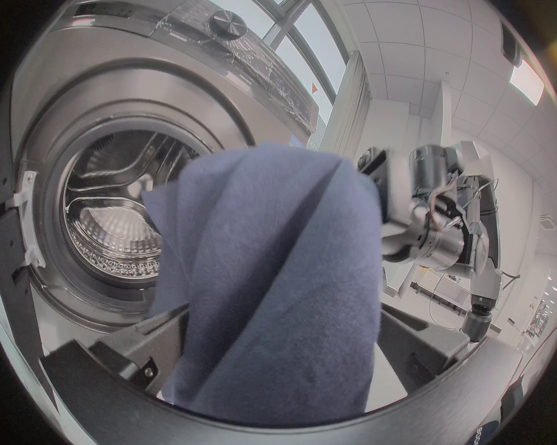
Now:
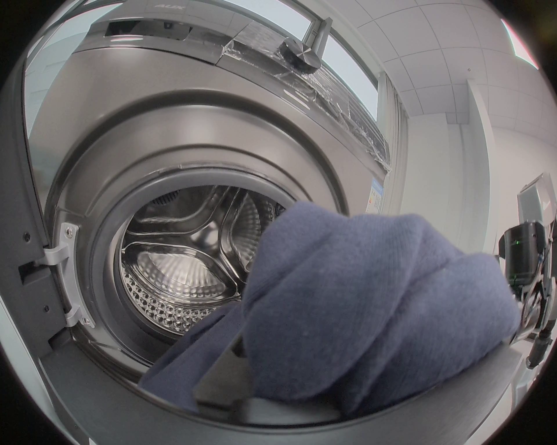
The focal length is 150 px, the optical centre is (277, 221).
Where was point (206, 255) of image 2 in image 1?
[142, 207]
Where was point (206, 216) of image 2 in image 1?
[142, 167]
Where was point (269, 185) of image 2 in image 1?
[180, 130]
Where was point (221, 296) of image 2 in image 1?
[159, 250]
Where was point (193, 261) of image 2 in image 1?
[131, 214]
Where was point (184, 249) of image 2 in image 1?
[122, 201]
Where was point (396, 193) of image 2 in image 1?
hidden
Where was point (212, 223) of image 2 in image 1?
[148, 174]
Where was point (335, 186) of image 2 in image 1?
[246, 136]
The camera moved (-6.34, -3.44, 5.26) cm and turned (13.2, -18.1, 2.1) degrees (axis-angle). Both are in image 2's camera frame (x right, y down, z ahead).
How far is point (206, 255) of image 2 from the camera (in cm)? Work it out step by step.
In image 1: (142, 207)
Lens distortion: too large to triangulate
Depth by eye ≈ 41.7 cm
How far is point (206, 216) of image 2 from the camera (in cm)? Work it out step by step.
In image 1: (142, 167)
Lens distortion: too large to triangulate
Depth by eye ≈ 39.0 cm
